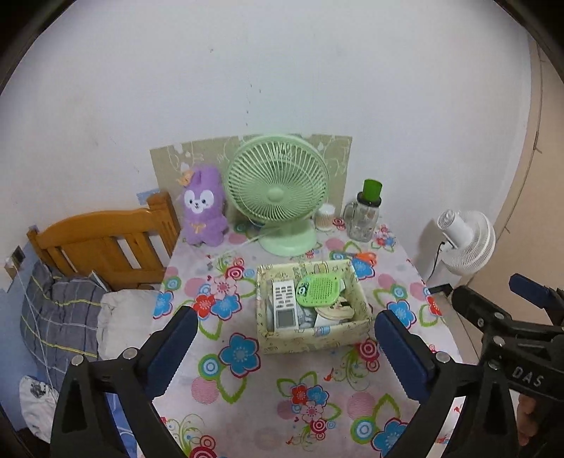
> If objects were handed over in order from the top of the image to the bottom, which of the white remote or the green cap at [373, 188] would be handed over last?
the white remote
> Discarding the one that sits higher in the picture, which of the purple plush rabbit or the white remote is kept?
the white remote
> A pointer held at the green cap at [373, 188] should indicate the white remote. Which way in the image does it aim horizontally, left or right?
left
